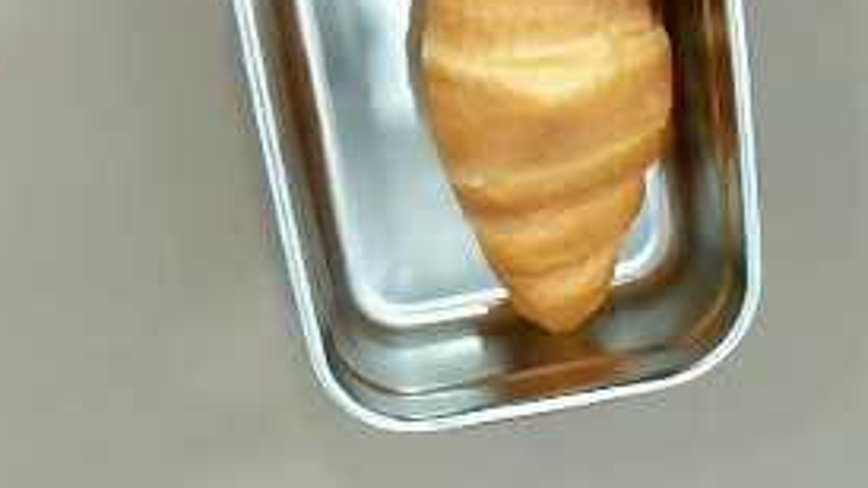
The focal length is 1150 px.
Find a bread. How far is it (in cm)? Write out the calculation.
Position in the image: (543, 42)
Endpoints: (422, 79), (670, 79)
Span in the image = 670 - 422 = 248 px
Physical span ≈ 6.7 cm
Depth = focal length · physical span / span in the image = 1150 · 6.7 / 248 = 31.1 cm
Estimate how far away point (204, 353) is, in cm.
36.5
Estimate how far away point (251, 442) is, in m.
0.377
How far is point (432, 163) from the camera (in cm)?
35.0
